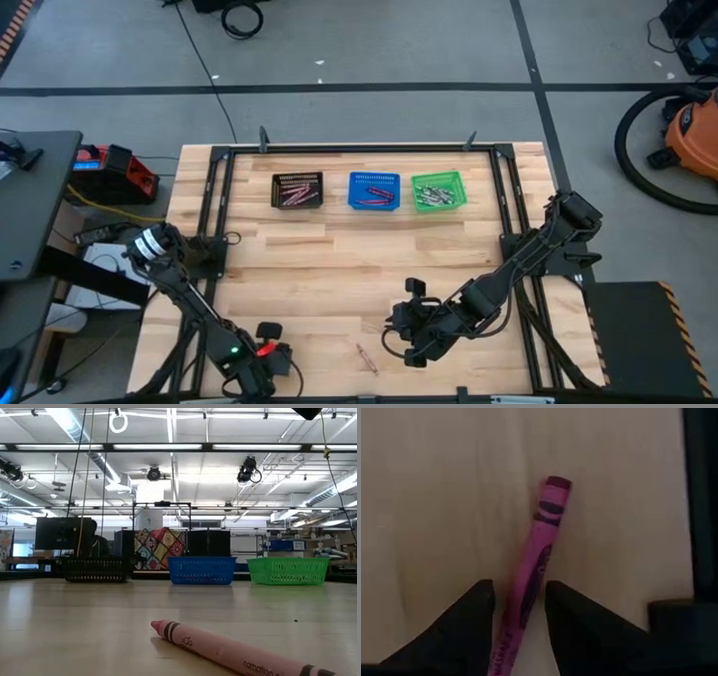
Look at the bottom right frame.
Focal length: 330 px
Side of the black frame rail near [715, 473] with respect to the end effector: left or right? Right.
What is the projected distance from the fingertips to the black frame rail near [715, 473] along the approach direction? Around 10 millimeters.
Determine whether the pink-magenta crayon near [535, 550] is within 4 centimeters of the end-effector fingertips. Yep.
